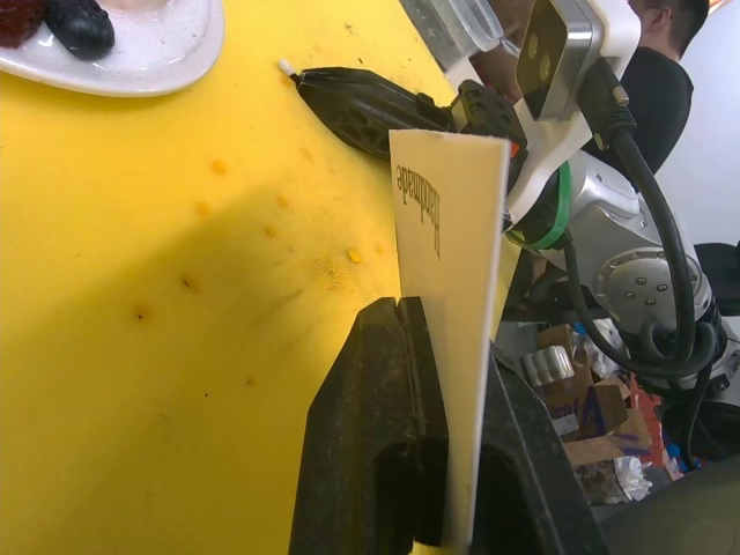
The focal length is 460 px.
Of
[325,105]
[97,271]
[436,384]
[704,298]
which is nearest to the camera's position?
[436,384]

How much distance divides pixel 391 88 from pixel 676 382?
0.708 ft

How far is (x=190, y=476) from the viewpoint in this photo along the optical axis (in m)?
0.10

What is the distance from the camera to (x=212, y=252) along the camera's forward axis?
125 mm

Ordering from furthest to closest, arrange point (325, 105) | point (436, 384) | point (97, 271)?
point (325, 105), point (97, 271), point (436, 384)

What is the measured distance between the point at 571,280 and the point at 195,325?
20.6 centimetres

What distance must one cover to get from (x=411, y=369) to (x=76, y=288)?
7.4 cm

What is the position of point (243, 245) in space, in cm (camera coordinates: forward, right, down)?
(13.5, -3.9, -1.0)

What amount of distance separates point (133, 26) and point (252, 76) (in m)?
0.06

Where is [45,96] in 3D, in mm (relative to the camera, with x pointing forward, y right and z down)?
(107, -78, -44)

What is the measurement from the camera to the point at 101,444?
8.5cm

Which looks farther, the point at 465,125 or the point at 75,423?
the point at 465,125

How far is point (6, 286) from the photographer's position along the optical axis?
86 mm

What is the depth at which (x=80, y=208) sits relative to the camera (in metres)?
0.10

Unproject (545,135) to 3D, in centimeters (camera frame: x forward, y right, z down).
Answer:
(20.5, 7.8, -6.5)

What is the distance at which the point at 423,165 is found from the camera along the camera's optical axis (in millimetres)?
76

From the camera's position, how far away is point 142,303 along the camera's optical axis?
10.3 cm

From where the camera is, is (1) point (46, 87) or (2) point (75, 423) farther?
(1) point (46, 87)

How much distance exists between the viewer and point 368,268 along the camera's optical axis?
18.0 cm

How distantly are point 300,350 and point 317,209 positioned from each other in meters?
0.06

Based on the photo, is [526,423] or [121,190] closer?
[526,423]

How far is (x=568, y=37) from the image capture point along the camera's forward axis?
16.5 cm

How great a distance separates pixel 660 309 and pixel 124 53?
26.9cm
